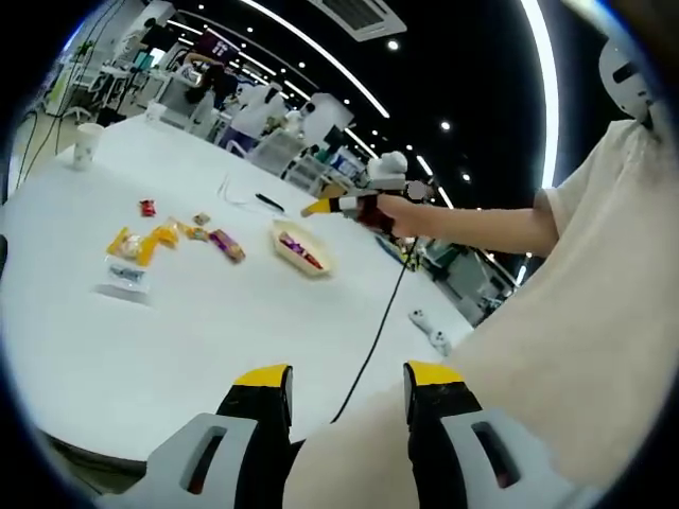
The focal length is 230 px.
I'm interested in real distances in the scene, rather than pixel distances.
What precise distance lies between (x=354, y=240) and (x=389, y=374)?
84.7cm

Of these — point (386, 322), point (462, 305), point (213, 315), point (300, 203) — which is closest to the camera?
point (213, 315)

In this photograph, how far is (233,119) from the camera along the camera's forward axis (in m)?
1.870

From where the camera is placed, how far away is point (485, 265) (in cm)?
474.9

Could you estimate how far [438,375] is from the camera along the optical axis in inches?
3.37

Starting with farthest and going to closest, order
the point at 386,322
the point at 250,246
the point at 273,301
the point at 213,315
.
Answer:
1. the point at 386,322
2. the point at 250,246
3. the point at 273,301
4. the point at 213,315

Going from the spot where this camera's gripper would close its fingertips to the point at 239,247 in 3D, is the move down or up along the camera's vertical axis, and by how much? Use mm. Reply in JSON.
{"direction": "up", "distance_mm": 75}

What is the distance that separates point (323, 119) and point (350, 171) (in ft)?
4.873

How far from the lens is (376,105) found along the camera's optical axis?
11.460 ft

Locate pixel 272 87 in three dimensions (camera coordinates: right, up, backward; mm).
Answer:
(-770, 1852, -1791)

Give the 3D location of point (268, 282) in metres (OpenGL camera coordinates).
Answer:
(-0.140, -0.041, -0.403)

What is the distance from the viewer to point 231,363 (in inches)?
8.78

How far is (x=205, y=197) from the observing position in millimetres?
467

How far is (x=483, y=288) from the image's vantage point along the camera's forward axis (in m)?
4.633

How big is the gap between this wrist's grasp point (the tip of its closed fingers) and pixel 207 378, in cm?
17.4

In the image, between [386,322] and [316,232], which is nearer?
[386,322]

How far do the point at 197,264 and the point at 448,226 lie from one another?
16.49 inches

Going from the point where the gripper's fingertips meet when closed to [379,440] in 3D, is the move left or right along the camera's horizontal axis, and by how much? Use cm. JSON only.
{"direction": "right", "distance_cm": 5.5}

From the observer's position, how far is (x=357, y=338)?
45.1 centimetres

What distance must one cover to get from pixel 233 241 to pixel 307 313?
0.197m

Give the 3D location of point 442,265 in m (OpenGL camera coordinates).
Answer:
(1.049, -0.054, -2.228)

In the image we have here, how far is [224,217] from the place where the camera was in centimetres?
46.6

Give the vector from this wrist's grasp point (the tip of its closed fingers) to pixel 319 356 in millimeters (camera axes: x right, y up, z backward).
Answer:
(-36, -104, -213)

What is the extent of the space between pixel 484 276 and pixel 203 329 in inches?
225.33

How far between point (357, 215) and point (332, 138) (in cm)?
388.7

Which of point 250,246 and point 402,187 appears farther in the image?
point 250,246

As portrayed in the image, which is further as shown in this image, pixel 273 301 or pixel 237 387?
pixel 273 301
